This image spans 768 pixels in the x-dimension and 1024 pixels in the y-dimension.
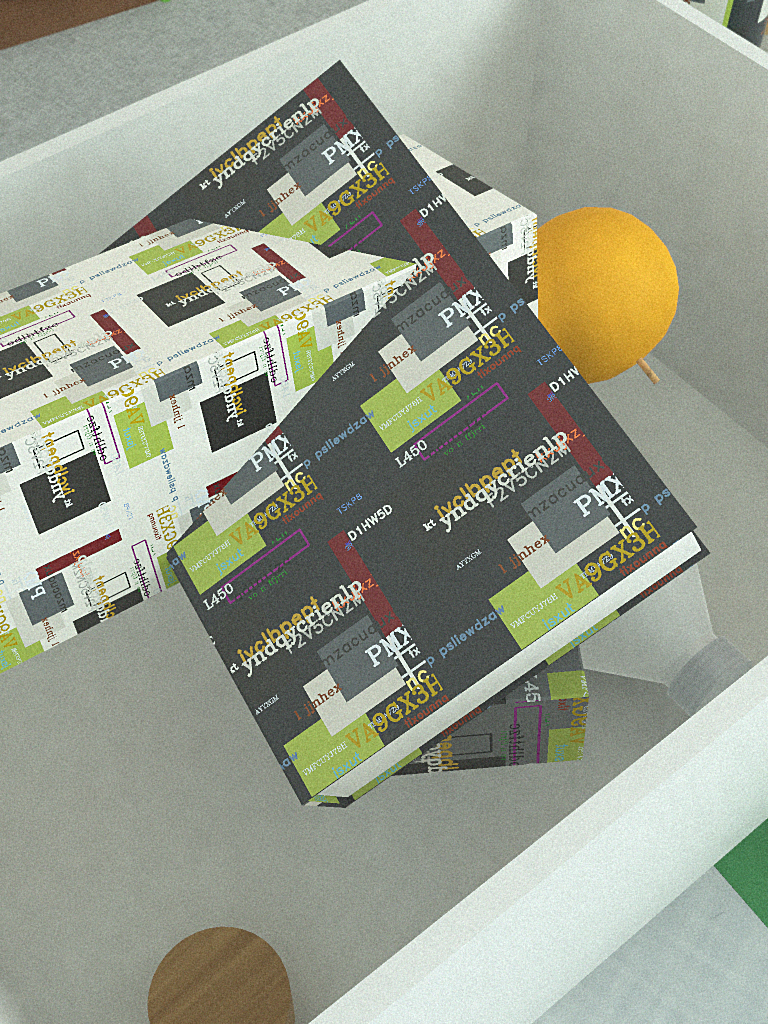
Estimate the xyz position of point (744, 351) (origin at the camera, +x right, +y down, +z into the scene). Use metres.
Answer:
(0.158, -0.070, 0.553)

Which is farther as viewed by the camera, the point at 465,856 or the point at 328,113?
the point at 465,856

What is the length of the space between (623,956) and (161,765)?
0.599 feet

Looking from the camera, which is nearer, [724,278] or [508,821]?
[508,821]

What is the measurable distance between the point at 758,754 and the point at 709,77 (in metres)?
0.271

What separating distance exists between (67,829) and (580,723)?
204 millimetres

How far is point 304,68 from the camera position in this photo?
481 millimetres

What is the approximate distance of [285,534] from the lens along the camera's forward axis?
0.359 m

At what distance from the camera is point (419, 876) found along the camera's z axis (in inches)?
17.91

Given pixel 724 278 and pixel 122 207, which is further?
pixel 724 278

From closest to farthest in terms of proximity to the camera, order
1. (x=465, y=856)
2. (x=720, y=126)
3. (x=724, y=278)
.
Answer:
1. (x=465, y=856)
2. (x=720, y=126)
3. (x=724, y=278)

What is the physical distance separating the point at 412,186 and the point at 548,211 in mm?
260

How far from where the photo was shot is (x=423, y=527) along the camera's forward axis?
0.345 m

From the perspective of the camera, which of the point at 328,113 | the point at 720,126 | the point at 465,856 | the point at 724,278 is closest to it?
the point at 328,113

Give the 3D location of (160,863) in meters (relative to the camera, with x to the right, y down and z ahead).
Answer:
(-0.081, 0.127, 0.457)

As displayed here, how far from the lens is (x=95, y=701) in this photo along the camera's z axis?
49.6 cm

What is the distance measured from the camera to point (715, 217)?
526 millimetres

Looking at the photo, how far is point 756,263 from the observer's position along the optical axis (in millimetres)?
520

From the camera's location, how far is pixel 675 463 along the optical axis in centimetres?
56.8

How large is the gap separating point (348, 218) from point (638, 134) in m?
0.213

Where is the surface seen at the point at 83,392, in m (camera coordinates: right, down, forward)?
(-0.080, -0.032, 0.334)

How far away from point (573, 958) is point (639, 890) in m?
0.030

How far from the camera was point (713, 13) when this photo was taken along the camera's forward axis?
24.60 inches
